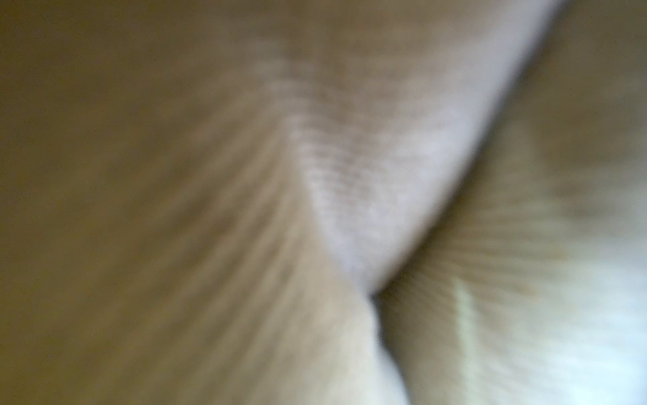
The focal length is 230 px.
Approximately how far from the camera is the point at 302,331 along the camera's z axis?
5.9cm

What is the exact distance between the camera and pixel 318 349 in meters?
0.06

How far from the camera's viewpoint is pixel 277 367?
0.06m

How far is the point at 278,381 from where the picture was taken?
0.186ft
